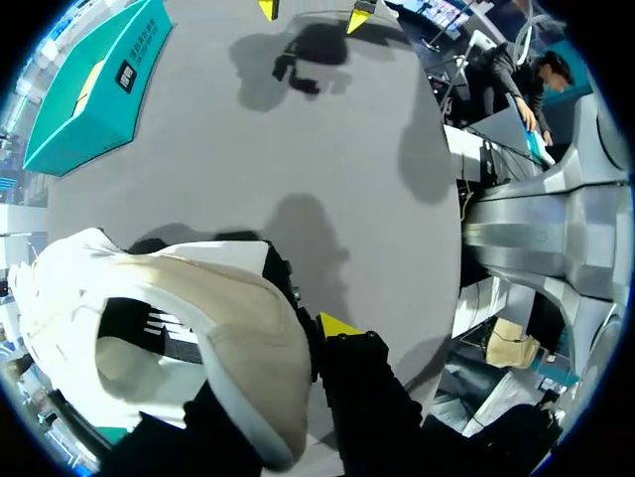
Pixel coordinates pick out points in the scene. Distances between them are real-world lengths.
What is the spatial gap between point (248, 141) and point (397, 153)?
244mm

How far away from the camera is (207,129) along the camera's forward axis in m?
0.268

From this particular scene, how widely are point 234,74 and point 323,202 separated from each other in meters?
0.281

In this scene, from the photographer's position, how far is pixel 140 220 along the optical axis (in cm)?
25.5

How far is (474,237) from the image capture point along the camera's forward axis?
55.5cm

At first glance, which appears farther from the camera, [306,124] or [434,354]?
[434,354]

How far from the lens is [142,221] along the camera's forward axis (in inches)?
10.07

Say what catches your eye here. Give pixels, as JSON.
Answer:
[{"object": "white shoe", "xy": [199, 329]}]

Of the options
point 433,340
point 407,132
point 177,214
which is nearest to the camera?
point 177,214

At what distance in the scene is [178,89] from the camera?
250mm

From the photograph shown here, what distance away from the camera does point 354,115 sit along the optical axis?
304mm

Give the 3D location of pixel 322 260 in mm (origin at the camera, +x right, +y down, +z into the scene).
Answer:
(18, 34, 306)

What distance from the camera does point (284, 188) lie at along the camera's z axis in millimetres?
292

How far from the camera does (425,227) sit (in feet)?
1.091

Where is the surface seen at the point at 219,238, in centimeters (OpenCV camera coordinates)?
(-12.9, 0.2, 28.0)

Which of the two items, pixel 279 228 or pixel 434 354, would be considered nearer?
pixel 279 228

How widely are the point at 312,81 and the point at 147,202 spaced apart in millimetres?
337

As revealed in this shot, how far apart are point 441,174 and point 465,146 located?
50.5cm
